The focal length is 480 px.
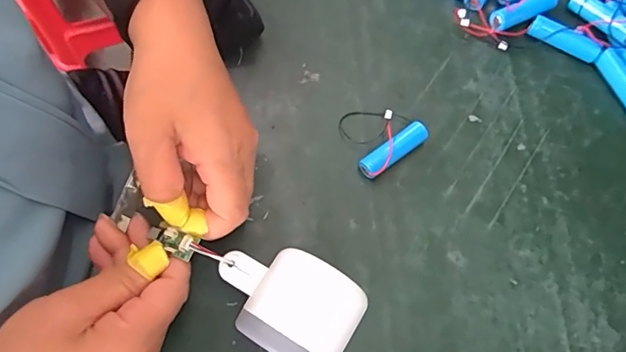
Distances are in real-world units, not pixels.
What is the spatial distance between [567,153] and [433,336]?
157 millimetres

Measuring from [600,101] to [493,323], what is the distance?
0.577 feet

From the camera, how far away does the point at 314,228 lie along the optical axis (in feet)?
1.029

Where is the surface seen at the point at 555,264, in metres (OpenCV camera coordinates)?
(0.157, 0.058, 0.321)

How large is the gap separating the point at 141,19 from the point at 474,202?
235 millimetres

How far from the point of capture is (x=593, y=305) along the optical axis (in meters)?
0.315

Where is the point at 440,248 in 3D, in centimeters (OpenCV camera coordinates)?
(8.3, 4.7, 31.9)

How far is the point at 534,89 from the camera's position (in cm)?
35.5

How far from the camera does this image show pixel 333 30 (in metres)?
0.355

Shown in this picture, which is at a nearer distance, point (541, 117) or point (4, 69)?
point (4, 69)

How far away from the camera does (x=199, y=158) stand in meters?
0.255

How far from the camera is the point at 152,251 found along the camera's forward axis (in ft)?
0.875

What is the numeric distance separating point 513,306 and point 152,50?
26.5 centimetres

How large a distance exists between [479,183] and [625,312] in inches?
4.74

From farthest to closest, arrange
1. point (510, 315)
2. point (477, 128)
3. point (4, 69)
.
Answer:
1. point (477, 128)
2. point (510, 315)
3. point (4, 69)

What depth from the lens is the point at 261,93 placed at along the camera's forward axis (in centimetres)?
33.8

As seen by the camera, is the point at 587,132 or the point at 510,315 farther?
the point at 587,132

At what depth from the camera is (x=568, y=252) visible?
324mm

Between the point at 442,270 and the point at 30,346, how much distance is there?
9.44 inches

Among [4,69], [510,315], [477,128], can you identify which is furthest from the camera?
[477,128]

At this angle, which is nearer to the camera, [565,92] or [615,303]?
[615,303]

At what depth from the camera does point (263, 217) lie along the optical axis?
314 millimetres

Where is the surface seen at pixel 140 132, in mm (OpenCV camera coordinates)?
(-92, -23, 252)
